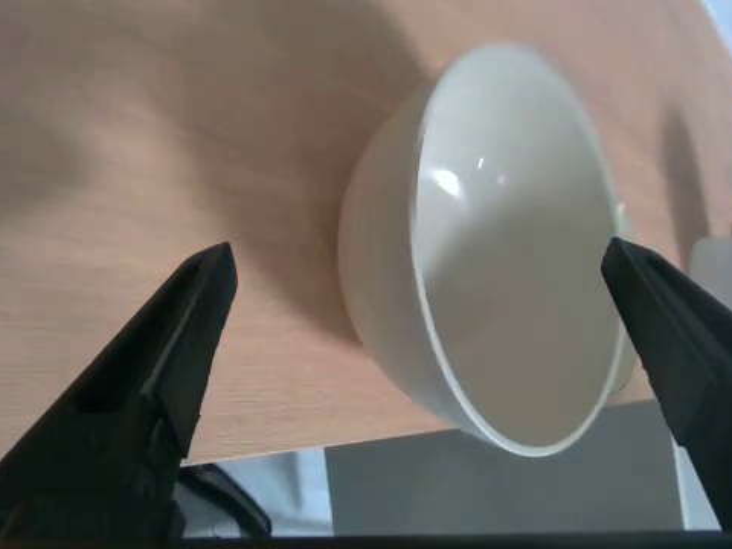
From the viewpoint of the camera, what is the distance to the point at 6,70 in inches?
4.47

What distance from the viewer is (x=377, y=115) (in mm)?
197

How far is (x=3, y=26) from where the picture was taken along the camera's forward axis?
0.374 ft

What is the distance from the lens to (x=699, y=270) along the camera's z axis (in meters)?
0.52

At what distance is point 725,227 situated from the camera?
0.68m
